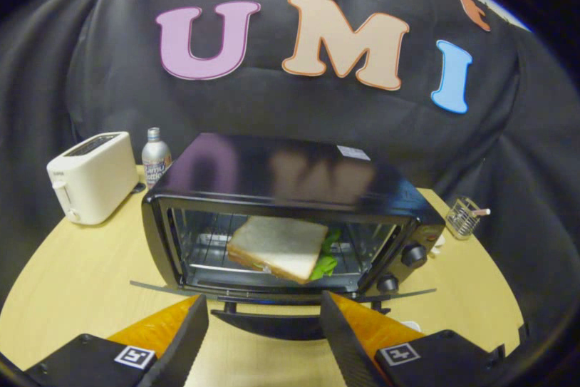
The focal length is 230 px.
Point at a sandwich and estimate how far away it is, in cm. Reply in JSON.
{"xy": [281, 248], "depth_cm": 26.3}
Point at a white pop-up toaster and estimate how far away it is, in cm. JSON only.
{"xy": [92, 177], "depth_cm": 35.9}
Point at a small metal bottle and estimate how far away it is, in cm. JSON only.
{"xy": [155, 155], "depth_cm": 41.3}
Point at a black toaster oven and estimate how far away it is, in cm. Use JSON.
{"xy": [292, 216], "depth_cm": 20.3}
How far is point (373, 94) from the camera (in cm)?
54.8
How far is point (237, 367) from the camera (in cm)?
21.1
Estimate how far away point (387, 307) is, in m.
0.305
